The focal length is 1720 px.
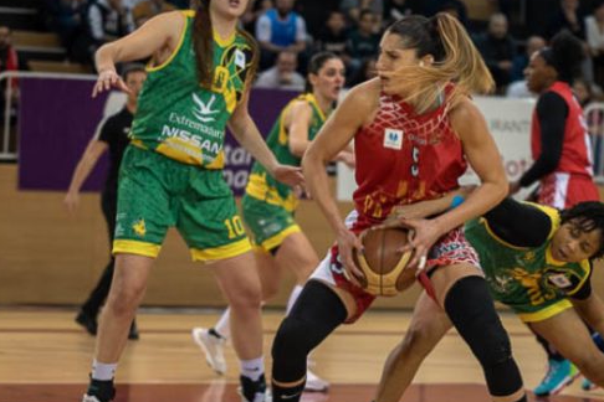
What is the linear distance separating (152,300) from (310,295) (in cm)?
1098

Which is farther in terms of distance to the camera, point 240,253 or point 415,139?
point 240,253

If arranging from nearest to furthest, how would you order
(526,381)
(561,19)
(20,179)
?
(526,381) → (20,179) → (561,19)

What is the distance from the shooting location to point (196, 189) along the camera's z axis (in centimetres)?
760

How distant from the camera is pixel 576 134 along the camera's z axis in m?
10.3

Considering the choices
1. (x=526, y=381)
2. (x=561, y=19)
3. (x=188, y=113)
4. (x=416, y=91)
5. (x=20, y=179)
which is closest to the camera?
(x=416, y=91)

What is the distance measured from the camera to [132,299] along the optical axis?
7.46m

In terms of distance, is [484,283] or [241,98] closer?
[484,283]

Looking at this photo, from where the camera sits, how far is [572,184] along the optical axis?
1029 centimetres

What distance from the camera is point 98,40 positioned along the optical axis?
60.7ft

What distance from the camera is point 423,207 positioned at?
6.43m

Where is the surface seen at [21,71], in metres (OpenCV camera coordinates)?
(-2.84, -1.32, 17.68)

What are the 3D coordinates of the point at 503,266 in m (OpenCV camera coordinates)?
(0.82, 0.27, 7.00)

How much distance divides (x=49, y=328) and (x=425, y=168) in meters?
8.55

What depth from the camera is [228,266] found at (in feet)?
25.2

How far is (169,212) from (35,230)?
30.9 feet

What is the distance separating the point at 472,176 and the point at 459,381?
22.1 ft

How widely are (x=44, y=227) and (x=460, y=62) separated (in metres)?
10.8

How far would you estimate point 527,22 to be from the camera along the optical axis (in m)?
21.8

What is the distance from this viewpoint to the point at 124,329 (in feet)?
24.8

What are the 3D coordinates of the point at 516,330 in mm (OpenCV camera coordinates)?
(1996, 1210, 15965)

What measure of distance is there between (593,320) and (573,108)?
338cm

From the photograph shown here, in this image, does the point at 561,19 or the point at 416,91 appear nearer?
the point at 416,91
